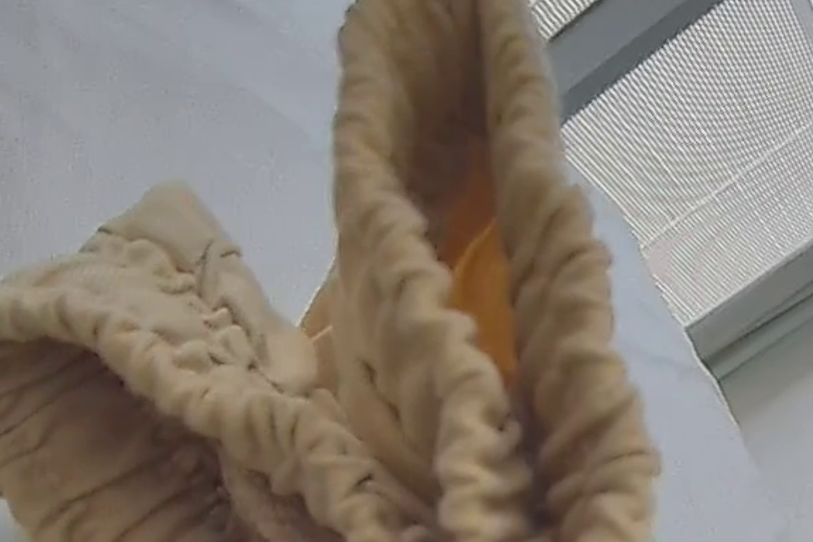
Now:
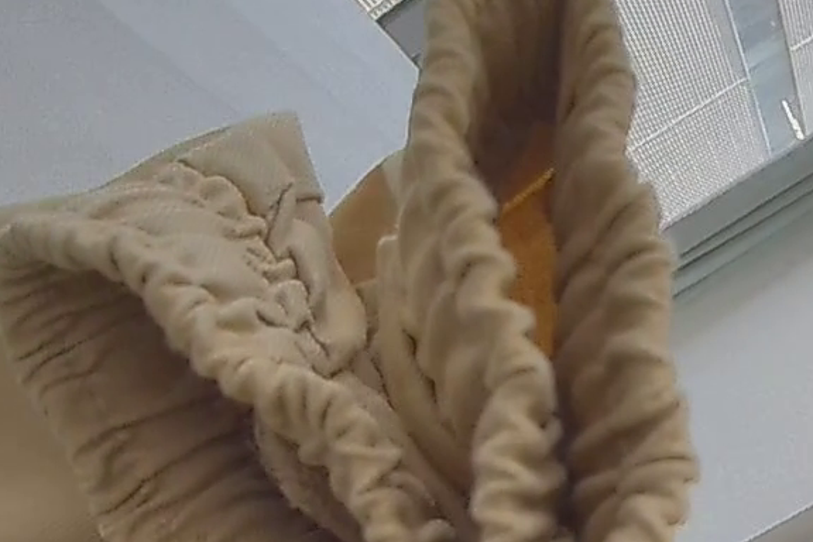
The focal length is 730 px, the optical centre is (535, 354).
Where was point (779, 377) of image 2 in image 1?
out of view
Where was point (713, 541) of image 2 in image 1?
out of view
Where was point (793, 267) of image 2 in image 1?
out of view
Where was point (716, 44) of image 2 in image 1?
out of view
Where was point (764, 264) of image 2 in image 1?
out of view
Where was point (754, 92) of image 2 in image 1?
out of view
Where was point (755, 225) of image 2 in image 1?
out of view
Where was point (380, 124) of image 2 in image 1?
hidden
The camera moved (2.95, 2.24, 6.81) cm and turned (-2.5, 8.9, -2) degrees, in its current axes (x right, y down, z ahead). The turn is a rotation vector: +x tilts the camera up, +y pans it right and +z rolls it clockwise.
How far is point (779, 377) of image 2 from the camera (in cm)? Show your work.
Match in image 1: out of view, so can't triangulate
Estimated depth ~ 199.0 cm
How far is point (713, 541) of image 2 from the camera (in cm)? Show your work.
Match in image 1: out of view, so can't triangulate
Estimated depth ~ 195.5 cm
